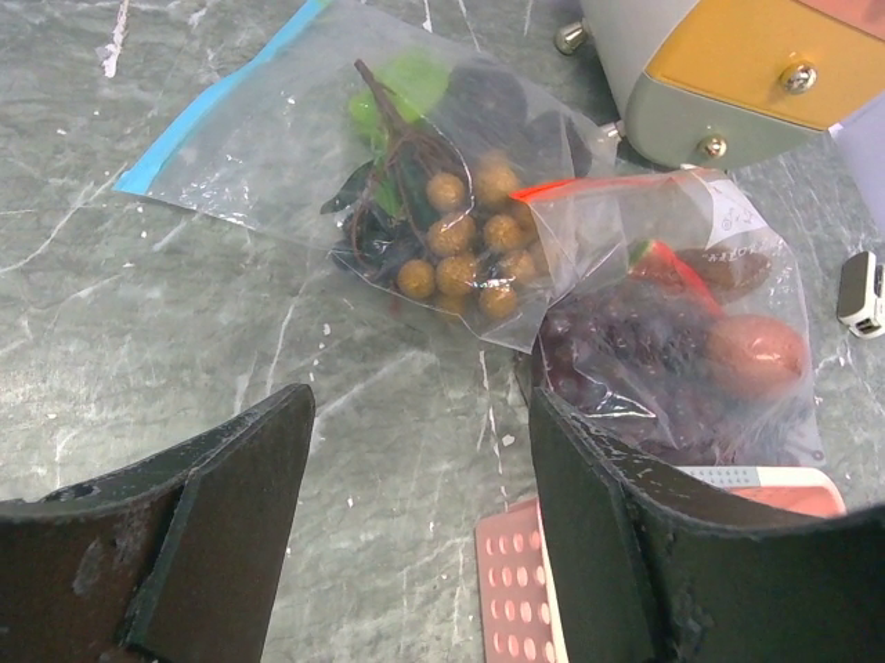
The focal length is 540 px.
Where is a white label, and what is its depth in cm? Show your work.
Pixel: (736, 217)
Edges: (718, 181), (736, 233)
Span in the image = √((736 - 718)² + (233 - 181)²) = 55 px
Actual span ≈ 3.4 cm
Distance from the camera = focal length × actual span / span in the image = 540 × 3.4 / 55 = 33.4 cm
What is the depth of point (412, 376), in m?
0.325
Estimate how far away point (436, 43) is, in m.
0.455
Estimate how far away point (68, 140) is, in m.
0.295
